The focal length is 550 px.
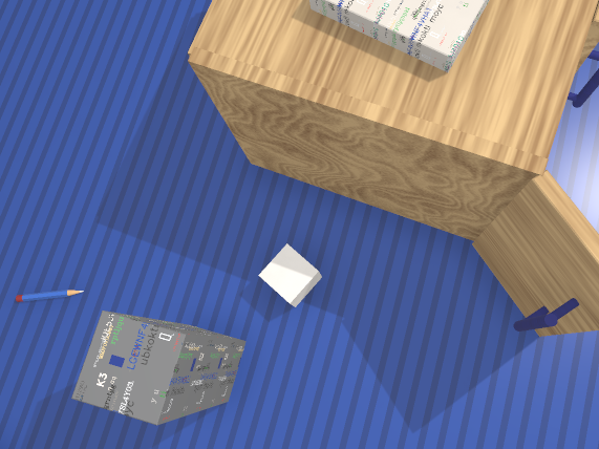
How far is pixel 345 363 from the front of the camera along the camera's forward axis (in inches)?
25.17

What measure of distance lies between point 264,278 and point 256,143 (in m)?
0.15

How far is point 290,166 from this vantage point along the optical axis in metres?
0.65

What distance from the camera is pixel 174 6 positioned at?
2.555ft

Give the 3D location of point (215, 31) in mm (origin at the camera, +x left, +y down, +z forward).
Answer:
(70, -162, 469)

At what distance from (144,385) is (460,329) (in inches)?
14.32

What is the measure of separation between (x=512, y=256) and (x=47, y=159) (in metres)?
0.59

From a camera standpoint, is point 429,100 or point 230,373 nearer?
point 429,100

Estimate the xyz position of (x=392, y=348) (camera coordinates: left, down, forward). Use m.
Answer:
(-0.109, 0.144, 0.637)

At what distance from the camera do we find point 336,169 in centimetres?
59.3

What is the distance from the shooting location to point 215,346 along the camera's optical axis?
1.758 ft

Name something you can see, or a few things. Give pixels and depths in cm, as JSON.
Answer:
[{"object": "pencil", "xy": [46, 295], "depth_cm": 69.5}, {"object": "box", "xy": [156, 368], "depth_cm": 44.0}, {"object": "block", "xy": [291, 275], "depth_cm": 62.2}]

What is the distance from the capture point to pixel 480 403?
61.1 centimetres

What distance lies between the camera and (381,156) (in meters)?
0.50

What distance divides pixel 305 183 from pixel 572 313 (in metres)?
0.34

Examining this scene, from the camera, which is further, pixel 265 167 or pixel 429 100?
pixel 265 167

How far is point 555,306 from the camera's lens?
516mm

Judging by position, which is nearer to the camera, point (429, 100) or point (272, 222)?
point (429, 100)
